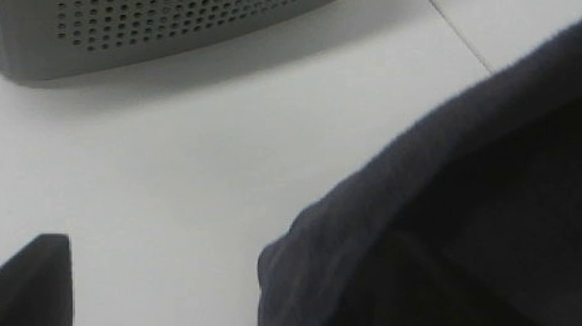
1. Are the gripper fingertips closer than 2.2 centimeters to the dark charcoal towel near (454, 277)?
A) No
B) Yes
A) No
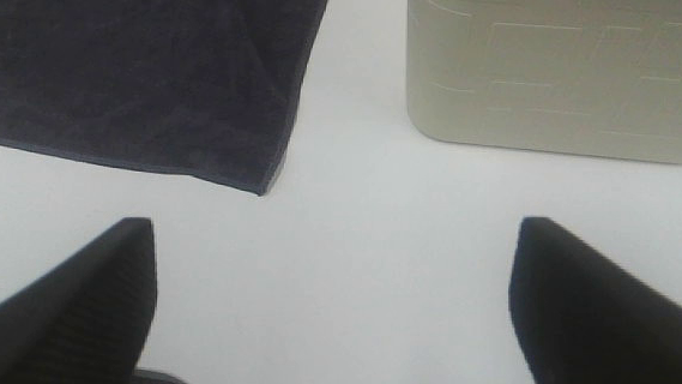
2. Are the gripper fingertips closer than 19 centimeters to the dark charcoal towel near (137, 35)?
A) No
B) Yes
A) No
